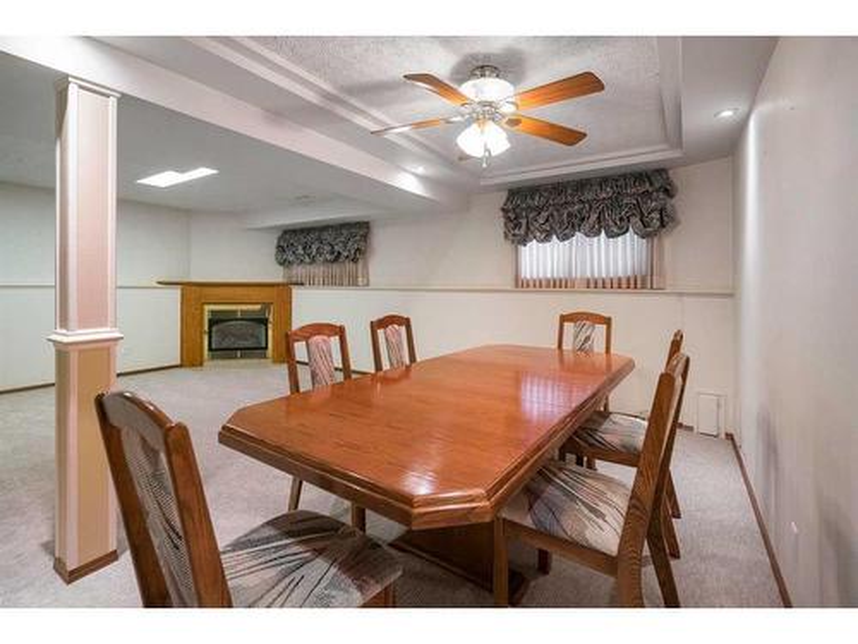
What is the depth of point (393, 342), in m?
2.61
